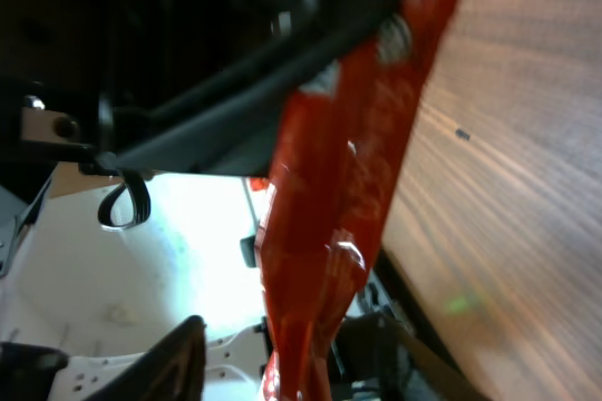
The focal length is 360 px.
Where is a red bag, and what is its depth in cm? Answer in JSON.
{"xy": [350, 111], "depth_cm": 7.2}
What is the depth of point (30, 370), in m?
0.325
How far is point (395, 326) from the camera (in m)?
0.083
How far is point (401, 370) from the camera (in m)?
0.073
